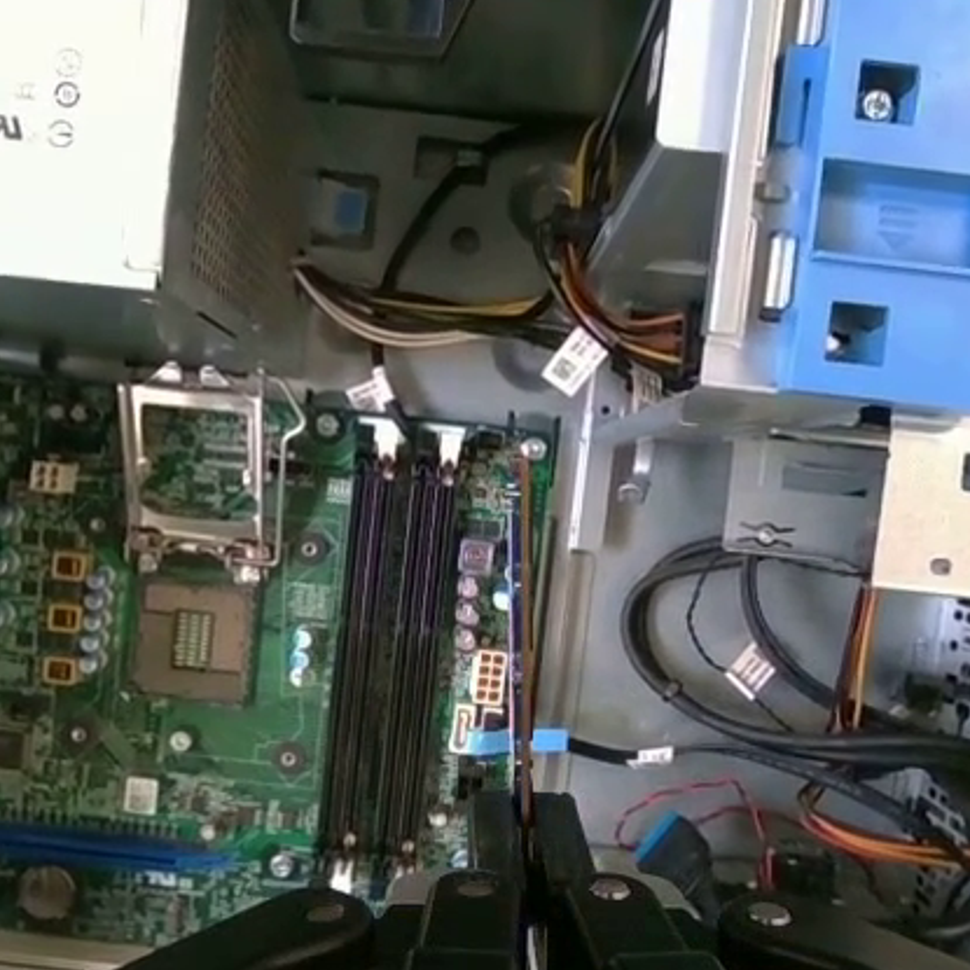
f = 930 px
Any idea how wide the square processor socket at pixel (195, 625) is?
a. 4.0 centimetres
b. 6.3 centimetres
a
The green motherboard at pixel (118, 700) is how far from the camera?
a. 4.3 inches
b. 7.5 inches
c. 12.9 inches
c
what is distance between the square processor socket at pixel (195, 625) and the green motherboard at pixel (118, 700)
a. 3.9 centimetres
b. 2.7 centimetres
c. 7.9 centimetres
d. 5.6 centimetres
a
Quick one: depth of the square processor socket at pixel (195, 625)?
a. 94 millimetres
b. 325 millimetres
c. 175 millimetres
b
